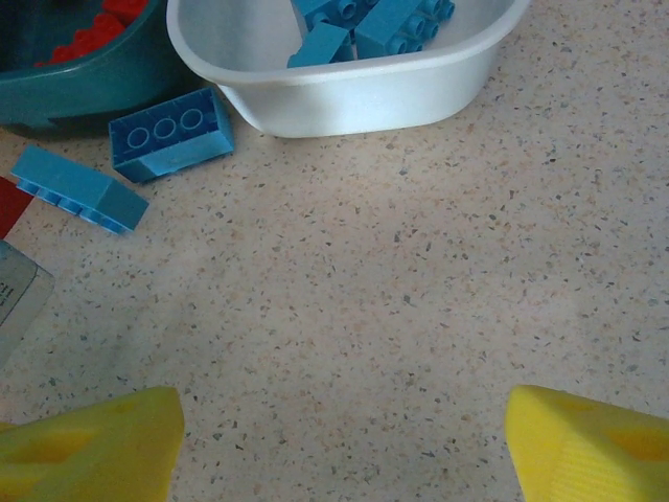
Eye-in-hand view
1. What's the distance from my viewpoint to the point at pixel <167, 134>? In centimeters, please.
23.0 centimetres
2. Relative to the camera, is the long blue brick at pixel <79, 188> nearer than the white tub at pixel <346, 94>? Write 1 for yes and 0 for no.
0
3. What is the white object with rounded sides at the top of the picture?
A plastic tub
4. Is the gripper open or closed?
Open
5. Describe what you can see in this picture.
A gripper with yellow fingers is over a speckled surface, with two blue toy bricks lying near a white tub of blue bricks and a dark teal container holding red bricks.
